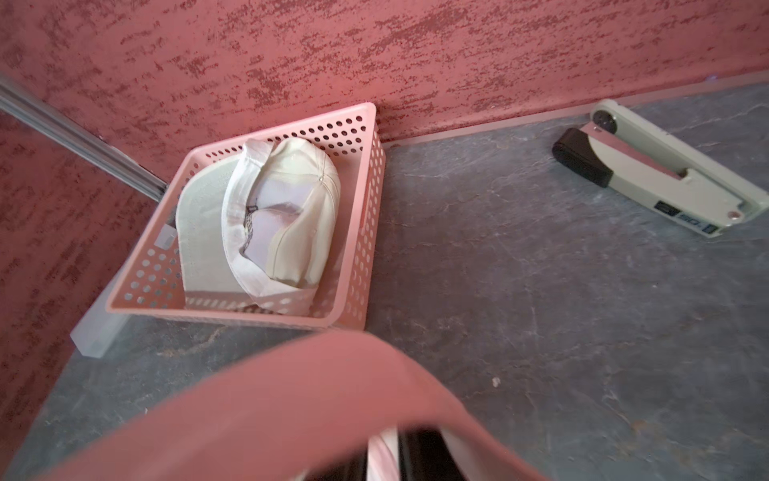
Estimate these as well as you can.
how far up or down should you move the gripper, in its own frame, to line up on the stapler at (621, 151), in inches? Shift 1.6in up.
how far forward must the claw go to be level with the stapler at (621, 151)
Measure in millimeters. The stapler at (621, 151) is 204mm ahead.
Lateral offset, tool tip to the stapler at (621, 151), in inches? Roughly 9.1in to the right.
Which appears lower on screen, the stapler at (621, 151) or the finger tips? The finger tips are lower in the shot.
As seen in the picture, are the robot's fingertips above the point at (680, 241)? No.
